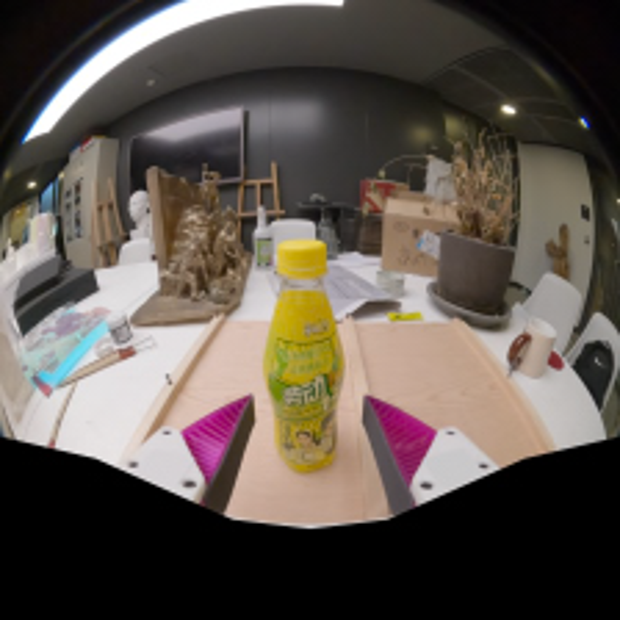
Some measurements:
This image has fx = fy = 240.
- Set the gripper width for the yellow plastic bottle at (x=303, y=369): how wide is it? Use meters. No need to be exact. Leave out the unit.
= 0.05
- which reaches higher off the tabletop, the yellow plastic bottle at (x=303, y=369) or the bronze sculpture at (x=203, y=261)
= bronze sculpture
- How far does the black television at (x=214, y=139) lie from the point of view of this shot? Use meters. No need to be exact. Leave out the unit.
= 1.90
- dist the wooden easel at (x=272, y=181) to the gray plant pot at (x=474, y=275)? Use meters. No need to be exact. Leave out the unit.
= 2.21
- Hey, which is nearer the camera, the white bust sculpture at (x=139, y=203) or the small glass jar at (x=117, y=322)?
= small glass jar
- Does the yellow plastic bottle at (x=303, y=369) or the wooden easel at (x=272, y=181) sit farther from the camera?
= wooden easel
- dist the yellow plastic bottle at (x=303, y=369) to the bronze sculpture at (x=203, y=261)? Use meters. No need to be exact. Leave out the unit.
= 0.47
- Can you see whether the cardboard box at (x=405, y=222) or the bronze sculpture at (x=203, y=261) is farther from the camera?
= cardboard box
